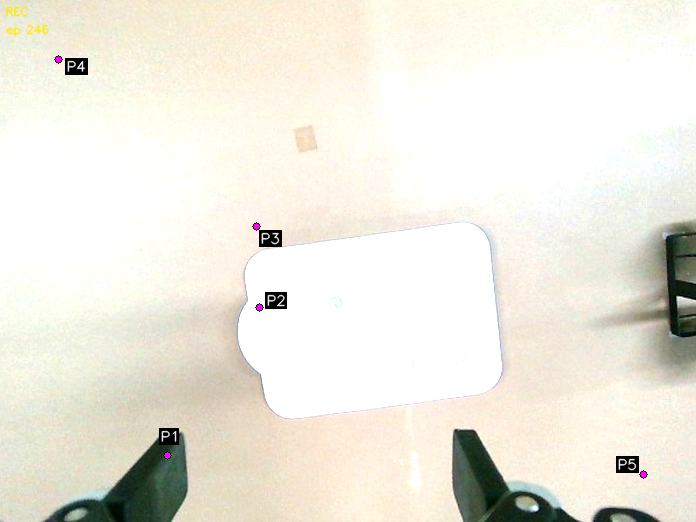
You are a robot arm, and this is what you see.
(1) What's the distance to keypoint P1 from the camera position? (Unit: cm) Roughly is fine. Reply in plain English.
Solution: From where the picture was taken, keypoint P1 is about 13 cm away.
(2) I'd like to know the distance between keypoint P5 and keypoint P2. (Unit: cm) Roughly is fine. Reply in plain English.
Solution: The estimated distance from keypoint P2 to keypoint P5 is 55 cm.
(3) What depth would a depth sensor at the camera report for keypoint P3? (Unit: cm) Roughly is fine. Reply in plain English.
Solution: From where the picture was taken, keypoint P3 is about 57 cm away.
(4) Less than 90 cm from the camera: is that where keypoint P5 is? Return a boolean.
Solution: True
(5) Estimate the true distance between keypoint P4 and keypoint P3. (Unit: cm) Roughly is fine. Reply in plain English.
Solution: Measured in 3D, the distance from keypoint P4 to keypoint P3 is 31 cm.
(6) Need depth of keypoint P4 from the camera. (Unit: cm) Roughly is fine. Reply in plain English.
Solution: The camera sees keypoint P4 at a depth of 55 cm.
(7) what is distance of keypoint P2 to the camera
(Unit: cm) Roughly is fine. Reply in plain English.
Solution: By my estimate, keypoint P2 is 54 cm from the camera.
